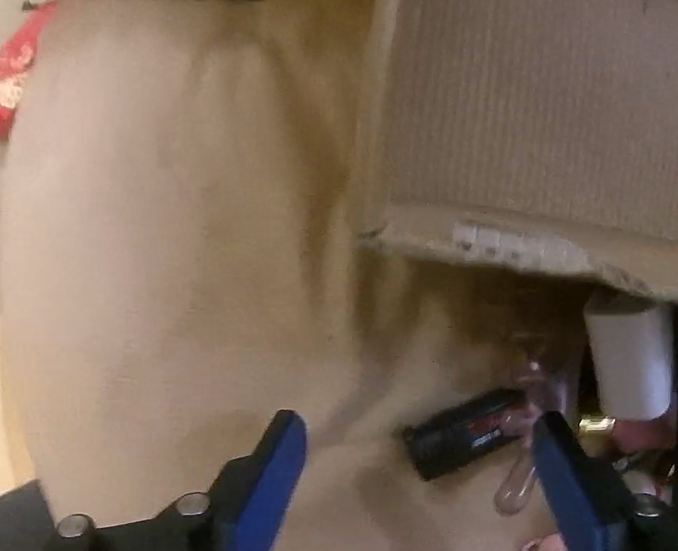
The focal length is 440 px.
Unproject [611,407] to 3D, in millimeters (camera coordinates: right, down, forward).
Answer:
(92, 45, 124)

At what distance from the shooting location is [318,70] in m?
0.16

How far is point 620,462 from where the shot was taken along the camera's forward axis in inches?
5.27

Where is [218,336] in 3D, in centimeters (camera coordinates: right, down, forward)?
(-4.2, 2.0, 14.8)

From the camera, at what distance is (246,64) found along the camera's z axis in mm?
159

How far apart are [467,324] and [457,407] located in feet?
0.10

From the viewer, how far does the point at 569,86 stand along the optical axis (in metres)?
0.14

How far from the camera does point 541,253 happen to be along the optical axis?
6.7 centimetres

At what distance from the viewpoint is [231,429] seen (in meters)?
0.14

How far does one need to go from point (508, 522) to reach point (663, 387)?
7.6cm

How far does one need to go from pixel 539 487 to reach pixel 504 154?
0.13 metres

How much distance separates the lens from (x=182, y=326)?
0.15 meters

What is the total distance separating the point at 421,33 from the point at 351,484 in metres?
0.17

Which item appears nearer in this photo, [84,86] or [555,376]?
[555,376]

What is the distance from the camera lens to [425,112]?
151mm

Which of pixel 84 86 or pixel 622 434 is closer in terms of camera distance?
pixel 622 434

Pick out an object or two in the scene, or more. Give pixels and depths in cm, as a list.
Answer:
- red label (467, 435): 13.4 cm
- white bottle (628, 366): 11.6 cm
